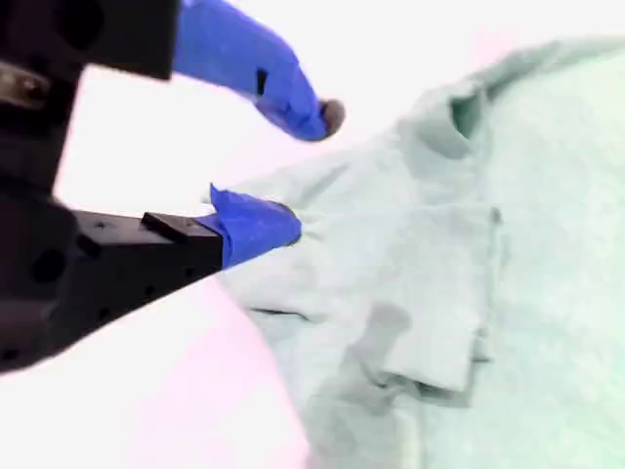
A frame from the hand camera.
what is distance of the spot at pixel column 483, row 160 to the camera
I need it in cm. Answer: 18.4 cm
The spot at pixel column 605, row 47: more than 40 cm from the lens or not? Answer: No
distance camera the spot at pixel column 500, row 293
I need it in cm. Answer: 16.0 cm
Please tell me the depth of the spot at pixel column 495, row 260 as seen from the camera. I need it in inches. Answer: 6.4 in
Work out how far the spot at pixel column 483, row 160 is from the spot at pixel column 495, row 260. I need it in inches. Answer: 2.0 in
